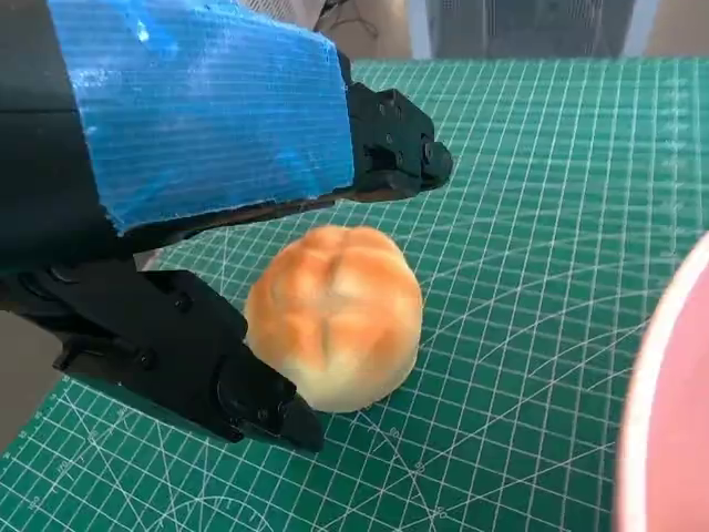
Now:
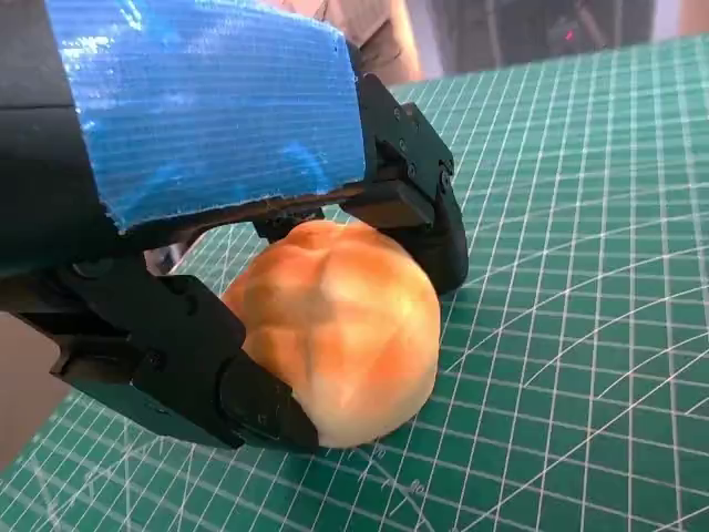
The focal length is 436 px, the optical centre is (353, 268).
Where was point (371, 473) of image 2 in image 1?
[359, 421]
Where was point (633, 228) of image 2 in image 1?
[576, 240]
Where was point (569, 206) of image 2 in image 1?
[530, 213]
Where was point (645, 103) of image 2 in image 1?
[606, 122]
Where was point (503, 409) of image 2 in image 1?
[462, 379]
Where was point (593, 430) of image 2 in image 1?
[523, 398]
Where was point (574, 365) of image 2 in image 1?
[517, 348]
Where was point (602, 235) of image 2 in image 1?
[552, 243]
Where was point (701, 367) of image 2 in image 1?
[605, 357]
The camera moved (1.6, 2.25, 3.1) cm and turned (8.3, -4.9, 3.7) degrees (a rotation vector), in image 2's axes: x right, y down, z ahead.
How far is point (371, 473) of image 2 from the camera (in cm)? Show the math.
Same point in image 1: (359, 421)
Lens distortion: small
With the camera's turn undone = (359, 421) rotated by (-8.3, 4.9, -3.7) degrees = (411, 495)
Parallax in x = 411 − 371 = 40 px
Pixels from centre = 411 − 353 = 58 px
Depth = (focal length × move right − pixels from centre × move ahead) / parallax = (436 × 1.6 − 58 × 3.1) / 40 = (697.6 − 179.8) / 40 = 517.8 / 40 = 12.9 cm
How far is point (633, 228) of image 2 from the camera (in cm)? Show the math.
Same point in image 1: (576, 240)
Lens distortion: small
With the camera's turn undone = (576, 240) rotated by (-8.3, 4.9, -3.7) degrees = (625, 287)
Parallax in y = 287 − 228 = 59 px
Pixels from centre = 287 − 268 = 19 px
Depth = (focal length × move down − pixels from centre × move ahead) / parallax = (436 × 2.25 − 19 × 3.1) / 59 = (981 − 58.9) / 59 = 922.1 / 59 = 15.6 cm
